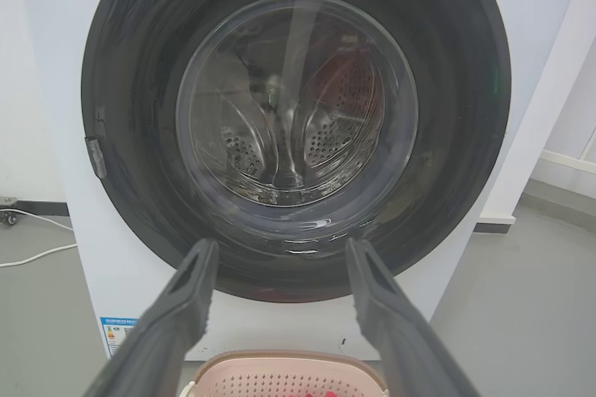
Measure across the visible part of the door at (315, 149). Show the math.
True span: about 48.5 cm
Opposite edges: (88, 149), (498, 149)
Apparent span = 498 - 88 = 410 px
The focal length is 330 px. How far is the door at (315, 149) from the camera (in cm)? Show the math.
Depth = focal length * true span / apparent span = 330 * 48.5 / 410 = 39.0 cm
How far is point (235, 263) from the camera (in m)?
0.47
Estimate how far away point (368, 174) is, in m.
0.50
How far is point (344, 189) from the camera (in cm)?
51.2
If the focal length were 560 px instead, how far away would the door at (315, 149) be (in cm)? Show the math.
Depth = focal length * true span / apparent span = 560 * 48.5 / 410 = 66.2 cm
